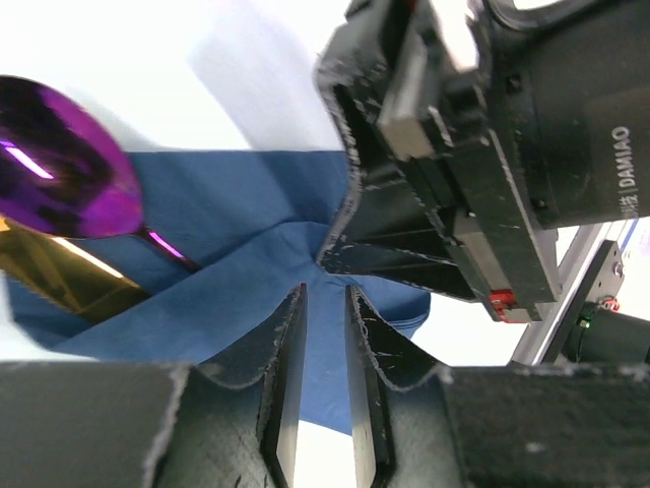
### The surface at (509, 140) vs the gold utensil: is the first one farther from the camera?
no

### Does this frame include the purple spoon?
yes

